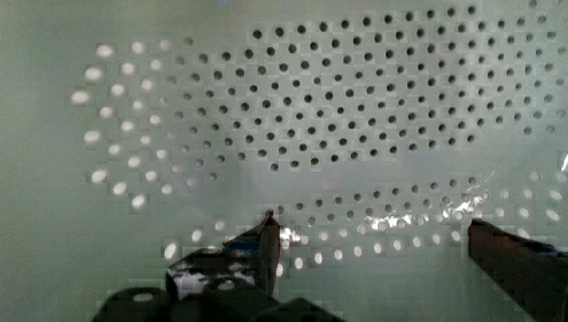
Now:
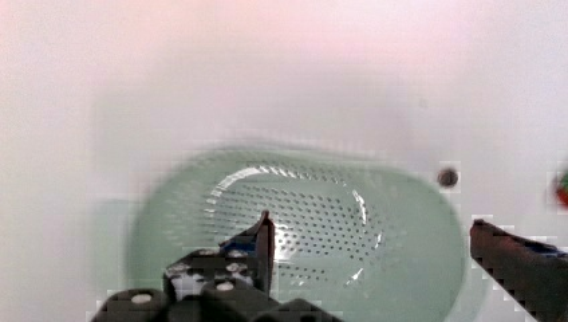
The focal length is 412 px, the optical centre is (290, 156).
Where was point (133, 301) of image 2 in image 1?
on the gripper
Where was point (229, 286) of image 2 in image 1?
on the gripper
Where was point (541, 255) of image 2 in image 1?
on the gripper
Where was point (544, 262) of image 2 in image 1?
on the gripper
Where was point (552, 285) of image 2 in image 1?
on the gripper
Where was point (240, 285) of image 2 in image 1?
on the gripper
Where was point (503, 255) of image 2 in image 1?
on the gripper
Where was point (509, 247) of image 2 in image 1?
on the gripper
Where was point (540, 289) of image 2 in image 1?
on the gripper
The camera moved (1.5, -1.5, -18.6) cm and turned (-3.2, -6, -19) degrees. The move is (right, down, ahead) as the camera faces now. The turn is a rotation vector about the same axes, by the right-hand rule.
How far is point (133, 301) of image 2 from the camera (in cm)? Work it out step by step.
Same point in image 1: it moves with the camera, so can't triangulate
Depth by eye: about 9.6 cm
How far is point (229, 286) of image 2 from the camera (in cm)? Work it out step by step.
Same point in image 1: it moves with the camera, so can't triangulate
Depth by eye: about 10.2 cm
